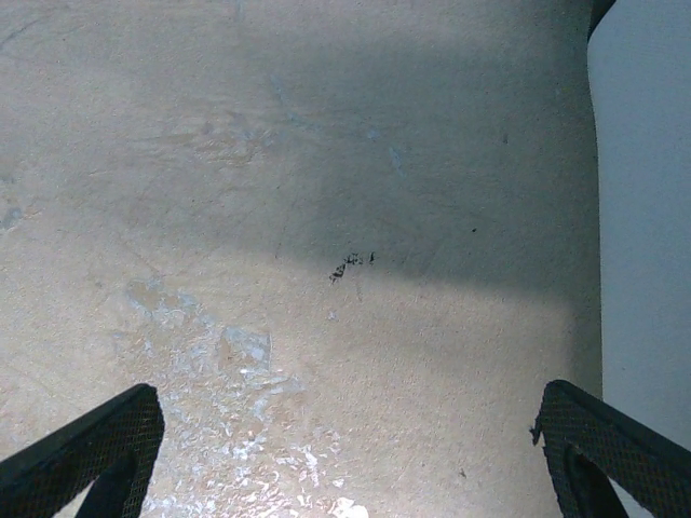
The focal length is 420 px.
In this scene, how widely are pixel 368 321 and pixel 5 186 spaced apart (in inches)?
7.33

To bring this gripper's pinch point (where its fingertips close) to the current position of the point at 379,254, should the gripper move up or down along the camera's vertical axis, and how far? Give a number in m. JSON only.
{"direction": "up", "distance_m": 0.035}

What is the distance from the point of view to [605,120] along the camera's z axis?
6.33 inches

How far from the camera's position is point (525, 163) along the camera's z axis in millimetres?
178

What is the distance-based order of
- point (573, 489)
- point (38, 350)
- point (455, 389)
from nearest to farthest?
point (573, 489) → point (455, 389) → point (38, 350)

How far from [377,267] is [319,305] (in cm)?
3.0

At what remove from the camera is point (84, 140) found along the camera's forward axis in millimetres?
200

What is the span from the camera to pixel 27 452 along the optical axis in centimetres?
6.4

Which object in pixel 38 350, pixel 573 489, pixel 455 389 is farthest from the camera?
pixel 38 350

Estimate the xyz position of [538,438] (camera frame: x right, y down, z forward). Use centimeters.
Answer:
(7.6, 7.1, 16.7)

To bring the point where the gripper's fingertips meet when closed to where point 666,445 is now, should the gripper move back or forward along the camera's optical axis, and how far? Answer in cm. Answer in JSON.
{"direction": "back", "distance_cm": 3.2}

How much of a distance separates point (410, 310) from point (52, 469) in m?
0.135

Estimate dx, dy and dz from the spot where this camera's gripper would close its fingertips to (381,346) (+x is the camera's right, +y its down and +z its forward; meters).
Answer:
(0.014, 0.003, 0.081)

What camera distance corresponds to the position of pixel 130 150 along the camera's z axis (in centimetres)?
19.7

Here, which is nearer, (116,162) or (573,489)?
(573,489)

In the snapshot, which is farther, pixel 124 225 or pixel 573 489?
pixel 124 225

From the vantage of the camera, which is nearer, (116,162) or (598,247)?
(598,247)

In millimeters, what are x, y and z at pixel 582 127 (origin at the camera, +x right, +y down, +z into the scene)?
(99, -56, 177)

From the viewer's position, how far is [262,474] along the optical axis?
0.579 feet

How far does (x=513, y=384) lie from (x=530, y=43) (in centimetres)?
14.6

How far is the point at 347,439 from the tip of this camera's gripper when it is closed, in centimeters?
8.9

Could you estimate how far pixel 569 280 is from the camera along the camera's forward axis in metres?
0.172

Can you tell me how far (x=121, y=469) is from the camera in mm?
83

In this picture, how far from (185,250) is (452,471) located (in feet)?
0.484

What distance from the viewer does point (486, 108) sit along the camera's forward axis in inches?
7.15

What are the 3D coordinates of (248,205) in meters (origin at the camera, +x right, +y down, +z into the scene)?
(-0.044, -0.024, 0.189)

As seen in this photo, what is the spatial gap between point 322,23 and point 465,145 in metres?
0.087
